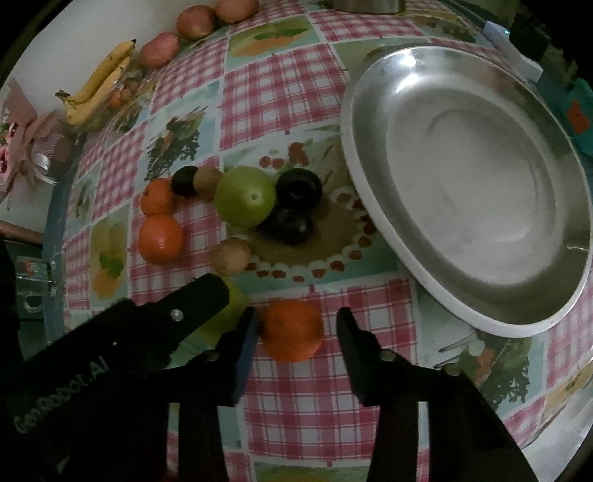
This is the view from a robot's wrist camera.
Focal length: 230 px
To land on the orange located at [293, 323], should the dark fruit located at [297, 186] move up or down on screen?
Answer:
Down.
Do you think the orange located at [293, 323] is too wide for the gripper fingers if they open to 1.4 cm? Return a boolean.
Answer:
True
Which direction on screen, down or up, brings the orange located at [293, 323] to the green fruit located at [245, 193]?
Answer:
Up.
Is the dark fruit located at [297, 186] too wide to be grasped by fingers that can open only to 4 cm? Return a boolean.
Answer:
False
